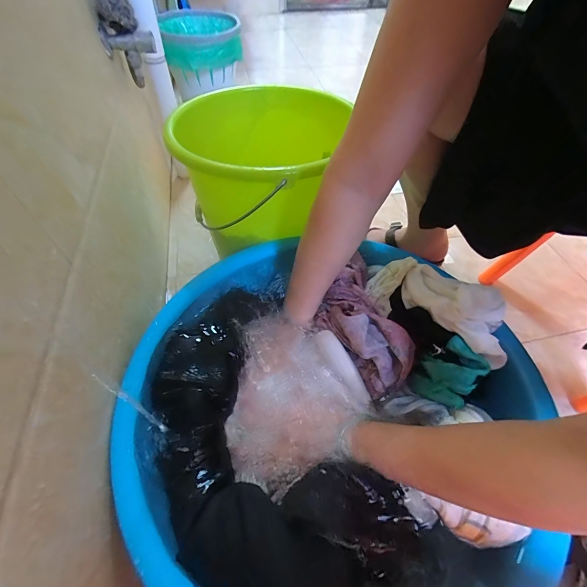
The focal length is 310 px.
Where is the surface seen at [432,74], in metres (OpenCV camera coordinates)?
(0.109, -0.172, 0.246)

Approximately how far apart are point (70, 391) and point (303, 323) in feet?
0.905

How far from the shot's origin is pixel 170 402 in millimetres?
349

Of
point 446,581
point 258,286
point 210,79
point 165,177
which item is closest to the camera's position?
point 446,581

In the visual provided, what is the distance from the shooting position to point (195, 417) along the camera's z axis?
34.8 cm

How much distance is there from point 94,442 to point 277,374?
201 millimetres

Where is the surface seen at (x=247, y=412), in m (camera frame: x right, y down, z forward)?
(-0.055, 0.144, 0.376)

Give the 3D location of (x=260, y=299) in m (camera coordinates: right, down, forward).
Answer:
(-0.049, 0.008, 0.459)

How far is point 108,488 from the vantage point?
1.038 feet

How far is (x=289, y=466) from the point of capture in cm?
34.5

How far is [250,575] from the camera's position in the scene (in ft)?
0.866

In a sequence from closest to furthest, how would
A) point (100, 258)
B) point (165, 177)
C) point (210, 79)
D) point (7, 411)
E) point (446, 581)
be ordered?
point (7, 411), point (446, 581), point (100, 258), point (165, 177), point (210, 79)

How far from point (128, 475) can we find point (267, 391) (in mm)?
163

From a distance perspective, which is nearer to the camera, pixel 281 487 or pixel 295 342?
pixel 281 487

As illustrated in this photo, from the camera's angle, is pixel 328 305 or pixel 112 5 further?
pixel 112 5

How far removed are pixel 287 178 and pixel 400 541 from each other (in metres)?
0.416

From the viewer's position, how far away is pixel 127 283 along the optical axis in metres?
0.454

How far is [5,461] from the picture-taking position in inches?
7.96

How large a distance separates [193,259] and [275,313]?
0.361m

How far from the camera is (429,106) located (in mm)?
265

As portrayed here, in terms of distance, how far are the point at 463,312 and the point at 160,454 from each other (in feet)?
1.230

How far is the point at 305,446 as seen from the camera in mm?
356

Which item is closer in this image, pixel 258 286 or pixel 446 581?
pixel 446 581
